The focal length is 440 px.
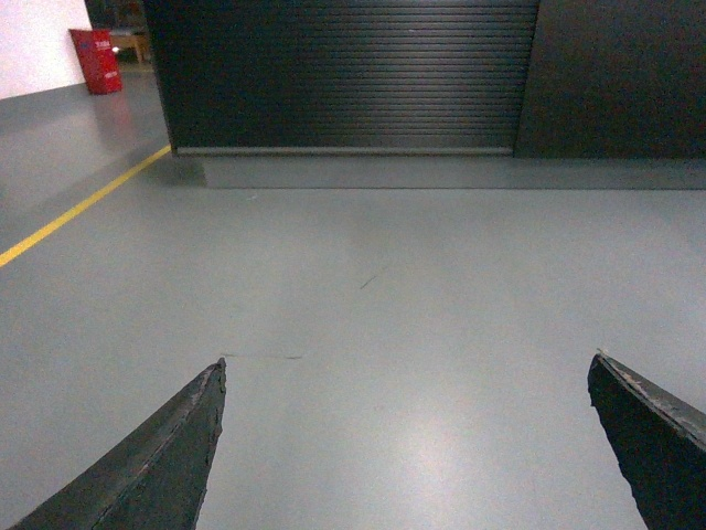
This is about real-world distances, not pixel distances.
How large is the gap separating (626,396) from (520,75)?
1779mm

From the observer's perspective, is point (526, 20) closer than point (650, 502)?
No

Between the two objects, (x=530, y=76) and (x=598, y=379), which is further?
(x=530, y=76)

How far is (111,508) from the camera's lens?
0.062 metres

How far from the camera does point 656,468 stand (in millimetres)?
77

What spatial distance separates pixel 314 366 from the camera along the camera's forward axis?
94.8cm

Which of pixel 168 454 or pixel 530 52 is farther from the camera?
pixel 530 52

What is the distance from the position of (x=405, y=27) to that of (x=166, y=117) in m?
1.035

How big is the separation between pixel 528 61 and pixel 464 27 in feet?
0.863

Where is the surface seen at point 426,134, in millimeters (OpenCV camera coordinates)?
(246, -536, 1708)

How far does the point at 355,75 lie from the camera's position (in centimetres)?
162.9

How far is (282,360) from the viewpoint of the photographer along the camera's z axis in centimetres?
96.1

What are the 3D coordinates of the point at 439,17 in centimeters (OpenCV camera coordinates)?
(26.2, -87.0, 150.0)

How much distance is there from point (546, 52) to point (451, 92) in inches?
13.34

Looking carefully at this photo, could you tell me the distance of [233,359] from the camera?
96.7 centimetres

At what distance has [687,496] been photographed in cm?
7.1

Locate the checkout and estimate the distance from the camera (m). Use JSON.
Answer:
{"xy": [343, 72], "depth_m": 1.611}

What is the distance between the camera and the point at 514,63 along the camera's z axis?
5.241 ft
